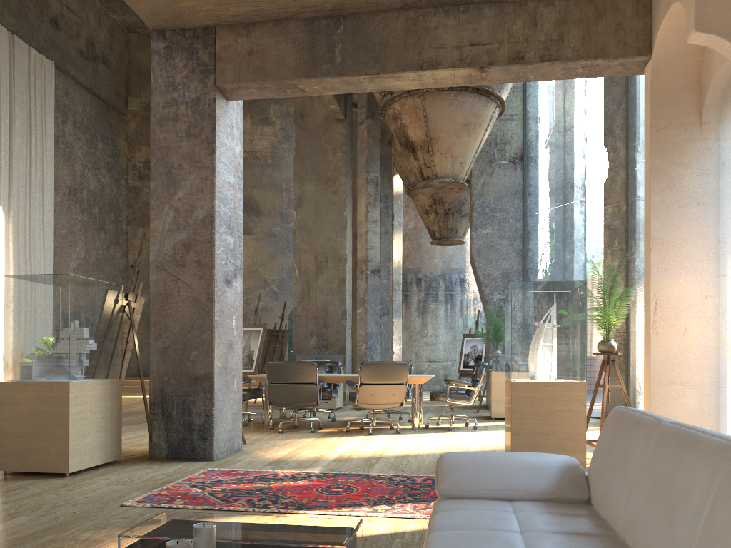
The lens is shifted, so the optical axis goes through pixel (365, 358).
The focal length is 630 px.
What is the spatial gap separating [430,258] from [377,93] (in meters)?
9.02

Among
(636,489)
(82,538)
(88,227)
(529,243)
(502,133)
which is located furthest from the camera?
(529,243)

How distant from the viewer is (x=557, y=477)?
92.5 inches

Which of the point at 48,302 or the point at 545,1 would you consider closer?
the point at 545,1

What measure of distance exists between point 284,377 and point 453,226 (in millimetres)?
7940

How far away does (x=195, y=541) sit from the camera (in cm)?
187

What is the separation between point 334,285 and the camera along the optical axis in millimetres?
12469

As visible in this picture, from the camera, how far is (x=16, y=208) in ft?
49.5

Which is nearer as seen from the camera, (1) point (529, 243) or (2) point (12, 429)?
(2) point (12, 429)

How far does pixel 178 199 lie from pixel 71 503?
113 inches

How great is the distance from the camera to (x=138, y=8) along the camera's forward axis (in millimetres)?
5273

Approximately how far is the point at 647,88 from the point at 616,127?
4.41 m

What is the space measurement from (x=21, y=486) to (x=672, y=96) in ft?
18.9

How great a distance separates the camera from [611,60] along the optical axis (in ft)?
16.6

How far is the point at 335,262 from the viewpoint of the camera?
40.9ft

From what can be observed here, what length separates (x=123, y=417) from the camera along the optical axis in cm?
970

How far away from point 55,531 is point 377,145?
32.2 ft

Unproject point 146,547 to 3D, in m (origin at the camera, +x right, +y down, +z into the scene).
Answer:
(-0.80, 0.69, 2.30)

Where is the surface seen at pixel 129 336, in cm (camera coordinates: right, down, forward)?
(-235, -22, 626)

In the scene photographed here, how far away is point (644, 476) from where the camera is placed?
1747 millimetres

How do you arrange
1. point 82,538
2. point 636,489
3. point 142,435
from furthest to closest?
point 142,435 → point 82,538 → point 636,489

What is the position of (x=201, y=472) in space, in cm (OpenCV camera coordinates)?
(-128, 89, 491)

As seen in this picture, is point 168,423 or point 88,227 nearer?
point 168,423
